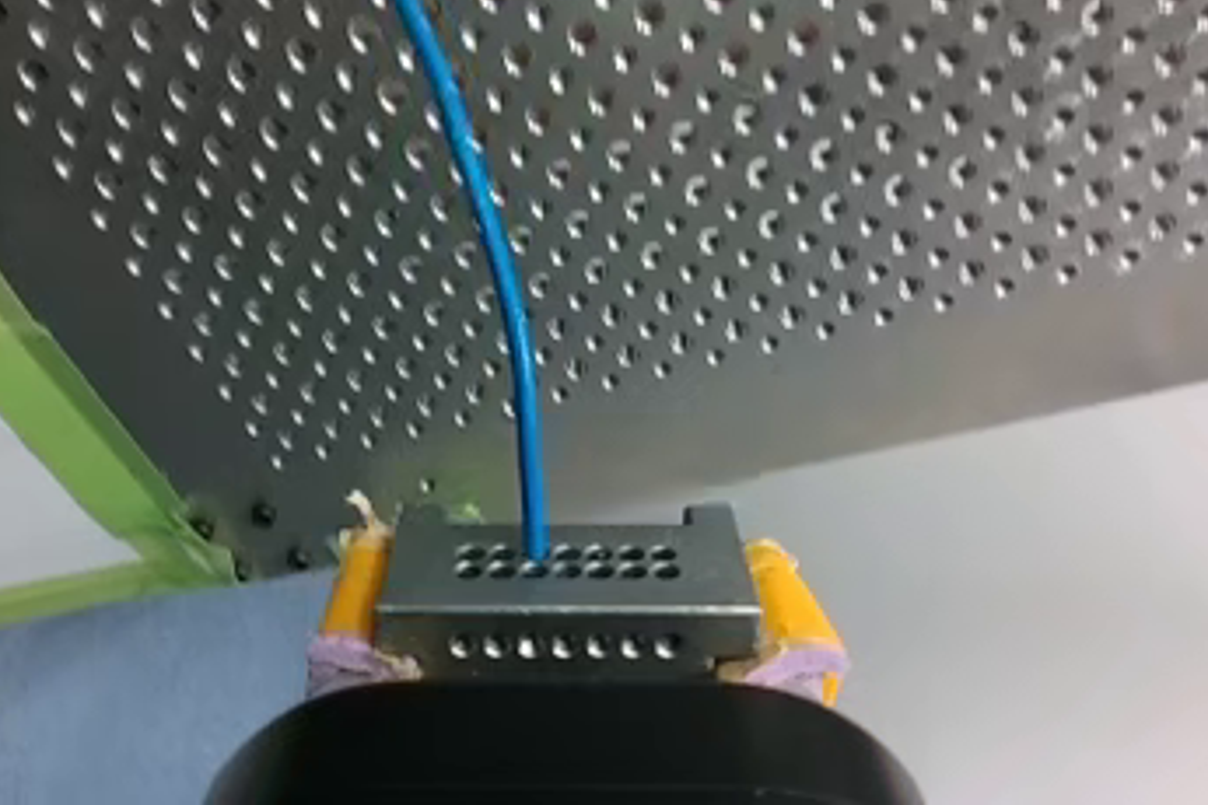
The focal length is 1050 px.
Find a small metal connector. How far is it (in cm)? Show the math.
Location: (561, 624)
Edge pixels: (383, 593), (754, 593)
Size in the image = 754 - 383 = 371 px
Actual size: about 4.4 cm
Depth = focal length * actual size / size in the image = 1050 * 4.4 / 371 = 12.5 cm
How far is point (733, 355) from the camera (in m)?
0.38
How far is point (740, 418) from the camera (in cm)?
40.6
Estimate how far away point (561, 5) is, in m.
0.30
